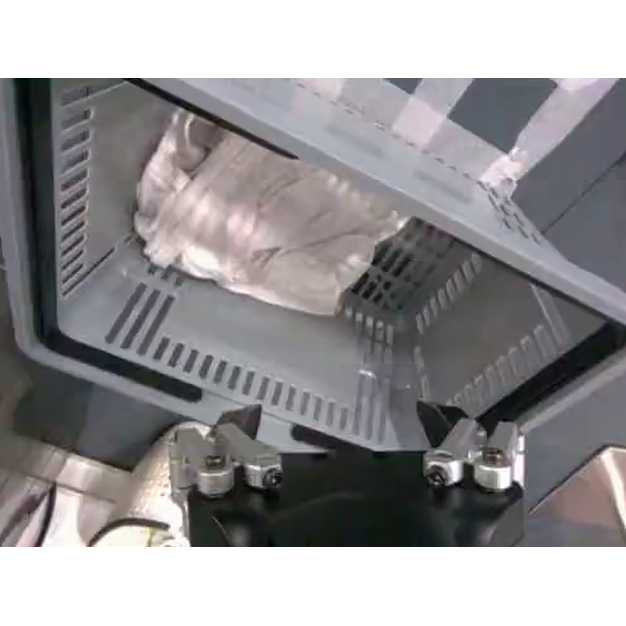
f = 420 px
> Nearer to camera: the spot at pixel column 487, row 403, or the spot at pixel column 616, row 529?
The spot at pixel column 487, row 403.
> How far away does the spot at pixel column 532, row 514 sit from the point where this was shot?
1034 mm.
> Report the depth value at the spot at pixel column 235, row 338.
507 mm.
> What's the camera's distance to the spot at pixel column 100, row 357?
421 mm.
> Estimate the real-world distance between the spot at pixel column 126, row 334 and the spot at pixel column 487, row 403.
388 mm.
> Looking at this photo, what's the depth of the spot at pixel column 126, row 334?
447 mm.
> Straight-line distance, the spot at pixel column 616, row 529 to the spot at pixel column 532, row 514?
215 mm.
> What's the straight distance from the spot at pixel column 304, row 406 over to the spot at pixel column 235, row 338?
115 mm.
